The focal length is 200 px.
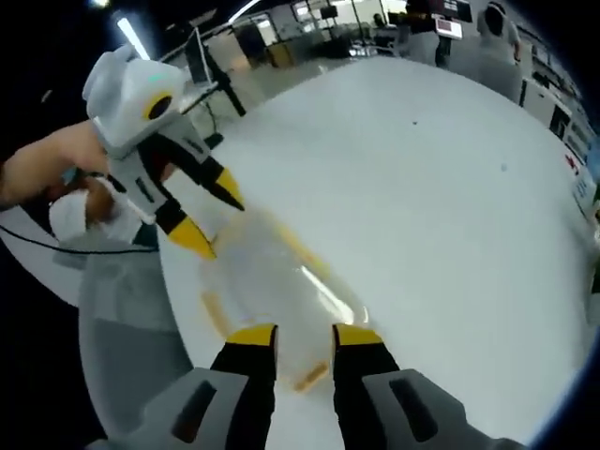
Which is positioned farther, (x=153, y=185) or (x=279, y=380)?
(x=279, y=380)

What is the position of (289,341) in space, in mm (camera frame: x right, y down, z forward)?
(-17, 130, 209)

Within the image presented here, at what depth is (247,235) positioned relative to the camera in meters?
0.303

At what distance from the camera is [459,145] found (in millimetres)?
270

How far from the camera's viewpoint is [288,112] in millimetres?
483

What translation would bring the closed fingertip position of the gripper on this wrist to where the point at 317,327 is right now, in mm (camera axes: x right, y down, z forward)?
(5, 55, 81)

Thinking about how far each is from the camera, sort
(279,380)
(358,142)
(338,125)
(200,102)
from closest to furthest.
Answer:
(279,380) < (358,142) < (338,125) < (200,102)

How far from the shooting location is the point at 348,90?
0.477 metres

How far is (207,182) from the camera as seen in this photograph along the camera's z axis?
0.184m

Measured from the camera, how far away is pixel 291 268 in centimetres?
25.5

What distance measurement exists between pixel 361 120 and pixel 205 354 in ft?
1.721

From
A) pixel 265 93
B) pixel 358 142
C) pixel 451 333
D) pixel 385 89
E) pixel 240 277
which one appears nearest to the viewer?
pixel 451 333

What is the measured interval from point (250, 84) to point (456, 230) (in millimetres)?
4579

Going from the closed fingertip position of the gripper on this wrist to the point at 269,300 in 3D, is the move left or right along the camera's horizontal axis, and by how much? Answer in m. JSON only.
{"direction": "left", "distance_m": 0.055}

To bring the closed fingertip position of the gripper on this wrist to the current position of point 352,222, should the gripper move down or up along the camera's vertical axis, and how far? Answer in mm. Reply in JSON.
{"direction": "up", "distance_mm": 67}

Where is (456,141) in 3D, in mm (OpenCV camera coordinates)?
(304, -180, 278)

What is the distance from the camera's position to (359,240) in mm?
246

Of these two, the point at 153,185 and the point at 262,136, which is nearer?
the point at 153,185

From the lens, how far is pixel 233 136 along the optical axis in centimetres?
50.7

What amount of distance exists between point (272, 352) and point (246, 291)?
0.630 ft

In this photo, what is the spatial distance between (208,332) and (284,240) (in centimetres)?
18.0

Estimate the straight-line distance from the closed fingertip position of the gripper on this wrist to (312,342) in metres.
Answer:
0.103

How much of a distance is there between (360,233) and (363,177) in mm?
100

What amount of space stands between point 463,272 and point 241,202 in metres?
0.278

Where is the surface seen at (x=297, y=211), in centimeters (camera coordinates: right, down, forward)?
(-0.9, -3.0, 29.7)

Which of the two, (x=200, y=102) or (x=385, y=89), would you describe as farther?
(x=200, y=102)

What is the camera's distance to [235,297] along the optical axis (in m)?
0.256
